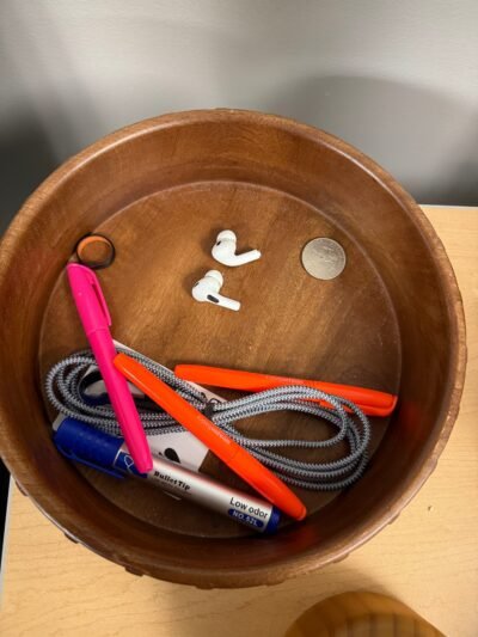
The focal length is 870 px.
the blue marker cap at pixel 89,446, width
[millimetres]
20 mm
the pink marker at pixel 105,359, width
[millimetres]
11 mm
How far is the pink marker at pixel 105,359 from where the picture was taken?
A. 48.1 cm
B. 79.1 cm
A
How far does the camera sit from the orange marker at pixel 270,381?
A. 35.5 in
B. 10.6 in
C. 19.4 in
C
